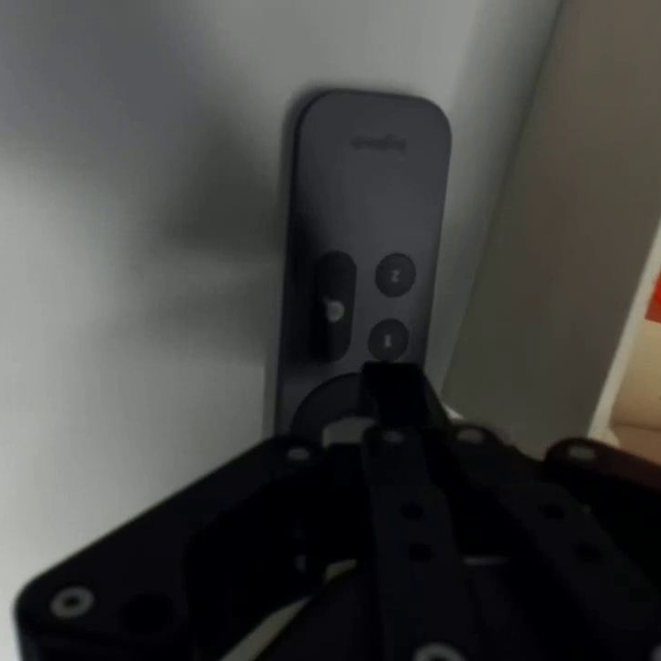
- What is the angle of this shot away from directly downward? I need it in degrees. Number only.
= 27
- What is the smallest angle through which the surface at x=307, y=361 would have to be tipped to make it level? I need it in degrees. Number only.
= 4
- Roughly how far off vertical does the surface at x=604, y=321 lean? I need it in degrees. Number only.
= 0
